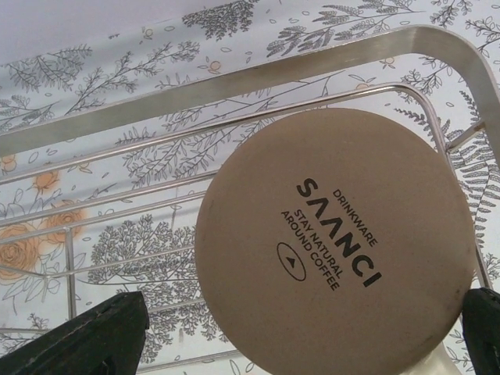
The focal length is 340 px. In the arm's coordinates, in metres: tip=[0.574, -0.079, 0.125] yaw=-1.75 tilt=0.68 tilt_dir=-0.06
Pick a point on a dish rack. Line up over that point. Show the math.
Dish rack: pixel (429, 41)
Spot straight below the gripper: (303, 307)
Error right in the picture ≈ 0.042 m
Error up in the picture ≈ 0.081 m
Picture right, in the arm's axes = (cos(yaw), sin(yaw)) = (cos(-1.75), sin(-1.75)) = (-0.178, -0.984)
Picture up, in the arm's axes = (-sin(yaw), cos(yaw)) = (0.984, -0.178)
Move = error right × picture right + error up × picture up = 0.042 × (-0.178, -0.984) + 0.081 × (0.984, -0.178) = (0.072, -0.056) m
New position = tip + move = (0.574, -0.079) + (0.072, -0.056) = (0.646, -0.135) m
Length of the move = √(0.072² + (-0.056)²) = 0.091 m
Already lined up (within 0.02 m)? 0.091 ≥ 0.02, so no
